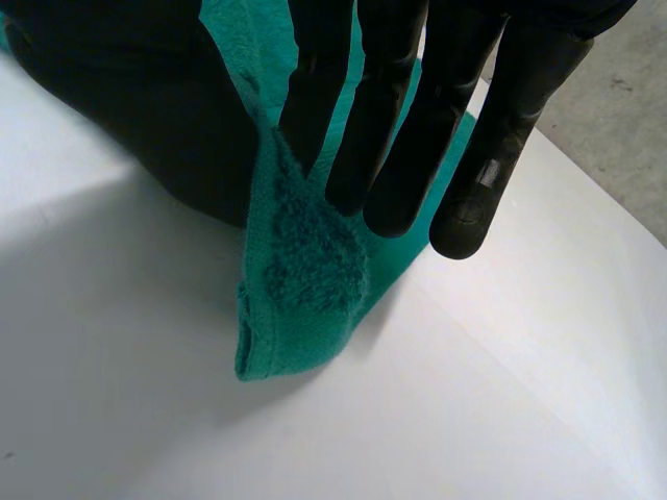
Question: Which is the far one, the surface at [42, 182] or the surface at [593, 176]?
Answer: The surface at [593, 176].

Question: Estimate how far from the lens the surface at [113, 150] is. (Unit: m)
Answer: Roughly 0.137 m.

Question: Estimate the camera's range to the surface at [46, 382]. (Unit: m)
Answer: Roughly 0.091 m.

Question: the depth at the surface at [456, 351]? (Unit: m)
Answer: Roughly 0.171 m.

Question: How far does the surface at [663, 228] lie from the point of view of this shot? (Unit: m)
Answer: Roughly 0.599 m.

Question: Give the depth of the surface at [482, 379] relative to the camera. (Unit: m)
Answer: Roughly 0.169 m.

